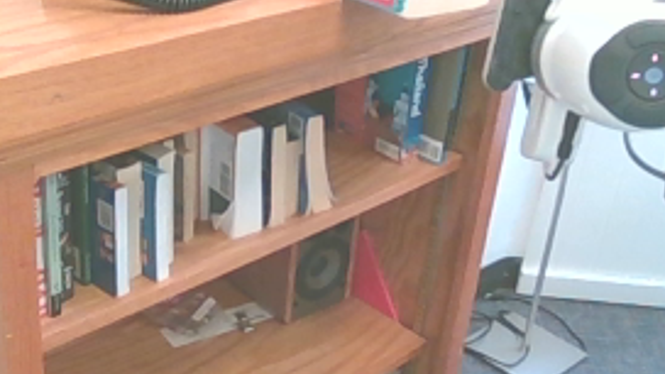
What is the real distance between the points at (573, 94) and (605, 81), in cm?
3.7
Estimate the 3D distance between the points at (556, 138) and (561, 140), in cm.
1.3
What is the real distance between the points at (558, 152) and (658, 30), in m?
0.192
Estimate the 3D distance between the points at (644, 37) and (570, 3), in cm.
14.1
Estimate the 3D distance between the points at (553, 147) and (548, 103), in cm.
3.7
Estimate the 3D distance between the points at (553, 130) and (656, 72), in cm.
18.9
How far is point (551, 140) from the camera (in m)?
0.794
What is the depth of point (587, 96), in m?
0.632
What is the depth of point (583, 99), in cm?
63.9
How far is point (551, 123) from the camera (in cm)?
79.1
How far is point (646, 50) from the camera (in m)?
0.604
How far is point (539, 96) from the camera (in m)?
0.821
